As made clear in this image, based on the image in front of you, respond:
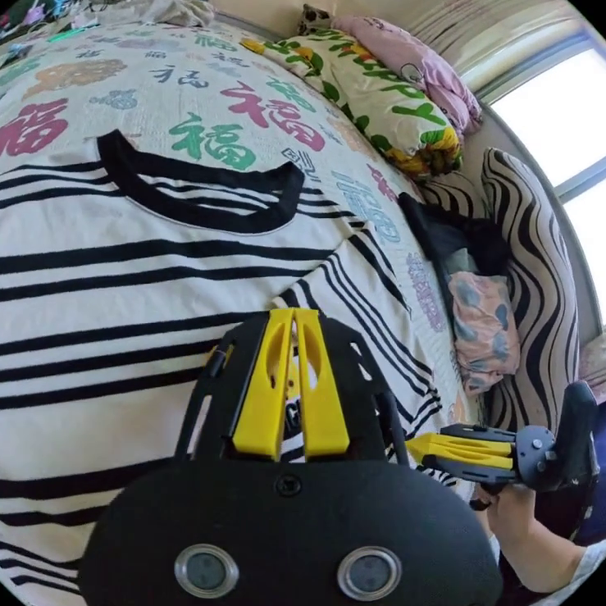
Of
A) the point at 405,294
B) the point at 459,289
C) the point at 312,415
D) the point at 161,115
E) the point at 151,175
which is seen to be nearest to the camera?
the point at 312,415

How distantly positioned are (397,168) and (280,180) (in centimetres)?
67.6

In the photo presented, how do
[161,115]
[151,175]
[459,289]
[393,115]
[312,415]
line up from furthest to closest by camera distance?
[393,115] > [459,289] > [161,115] > [151,175] > [312,415]

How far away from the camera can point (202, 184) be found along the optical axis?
0.18 metres

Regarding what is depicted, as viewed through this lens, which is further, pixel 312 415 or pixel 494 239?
pixel 494 239

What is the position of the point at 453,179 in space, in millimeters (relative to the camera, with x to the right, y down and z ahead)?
(570, -465, 693)

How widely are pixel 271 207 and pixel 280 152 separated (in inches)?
5.13

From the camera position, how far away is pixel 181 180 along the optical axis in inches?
6.59

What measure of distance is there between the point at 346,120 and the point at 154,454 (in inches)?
33.76

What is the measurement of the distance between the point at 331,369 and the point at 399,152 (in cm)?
77.1

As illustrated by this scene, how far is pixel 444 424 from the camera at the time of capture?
0.919 ft

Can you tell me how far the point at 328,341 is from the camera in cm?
9.8

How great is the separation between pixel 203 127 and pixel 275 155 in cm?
9.9

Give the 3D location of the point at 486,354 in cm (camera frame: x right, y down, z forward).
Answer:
(38.5, 10.7, 38.8)

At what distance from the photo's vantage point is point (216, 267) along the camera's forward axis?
0.16 meters

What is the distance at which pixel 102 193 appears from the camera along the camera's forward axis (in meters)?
0.12

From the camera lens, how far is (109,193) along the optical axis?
0.12m

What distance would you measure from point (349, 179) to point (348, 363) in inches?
14.93

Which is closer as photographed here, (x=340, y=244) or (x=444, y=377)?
(x=340, y=244)

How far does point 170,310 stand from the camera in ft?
0.45

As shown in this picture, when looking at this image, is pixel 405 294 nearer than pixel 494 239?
Yes

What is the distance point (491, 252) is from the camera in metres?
0.48

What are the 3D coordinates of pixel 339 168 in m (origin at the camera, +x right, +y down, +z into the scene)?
(0.065, -0.237, 0.366)
